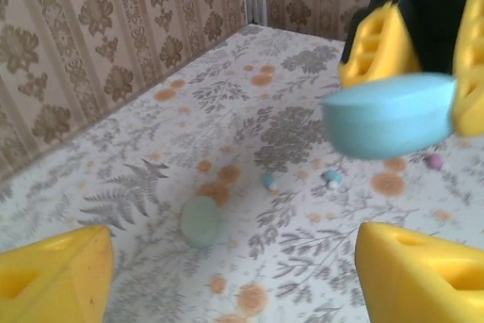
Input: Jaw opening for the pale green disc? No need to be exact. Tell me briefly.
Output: Side to side, the width of the pale green disc is about 2 inches.
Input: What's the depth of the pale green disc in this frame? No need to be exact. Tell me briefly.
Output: The camera is separated from the pale green disc by 17 inches.
